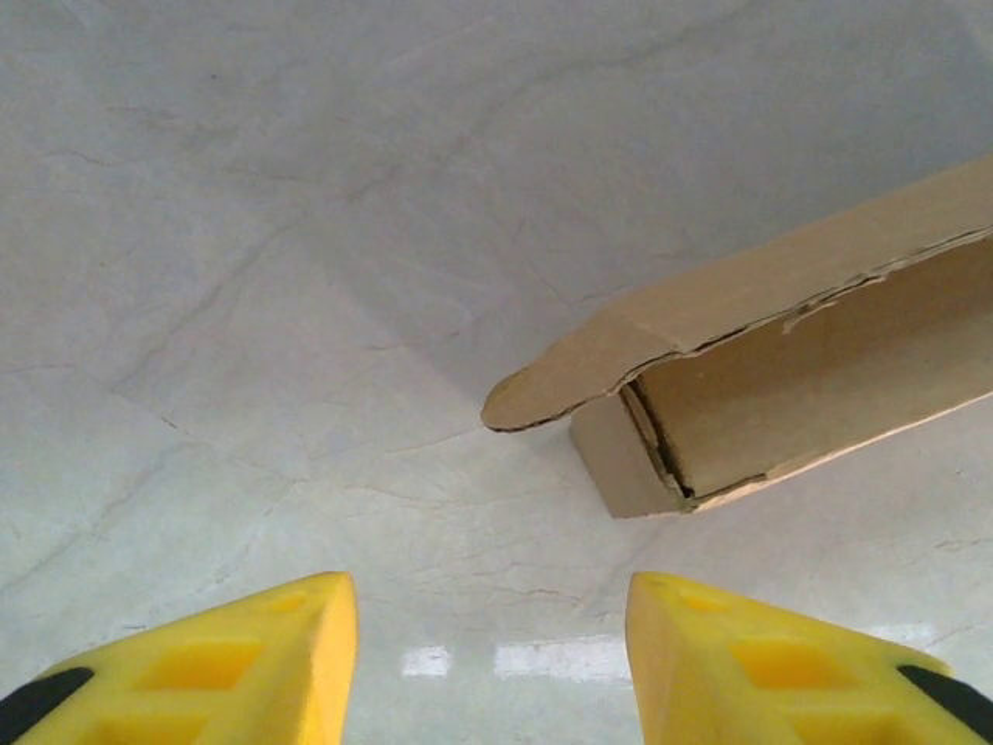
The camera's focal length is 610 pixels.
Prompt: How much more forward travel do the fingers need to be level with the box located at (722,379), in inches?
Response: Roughly 2.6 in.

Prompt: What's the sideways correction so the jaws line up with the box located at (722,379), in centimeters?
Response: It's 5.7 cm to the right.

